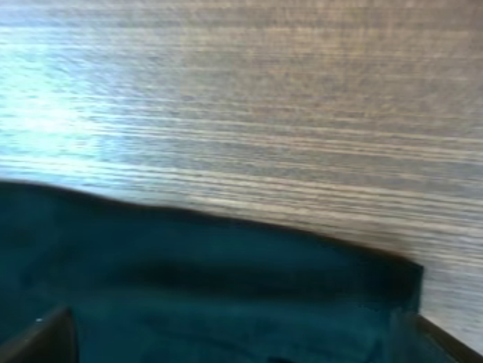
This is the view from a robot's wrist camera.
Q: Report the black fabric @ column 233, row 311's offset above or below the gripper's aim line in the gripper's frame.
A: 0.077 m down
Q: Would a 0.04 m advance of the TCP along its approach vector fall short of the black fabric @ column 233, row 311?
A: Yes
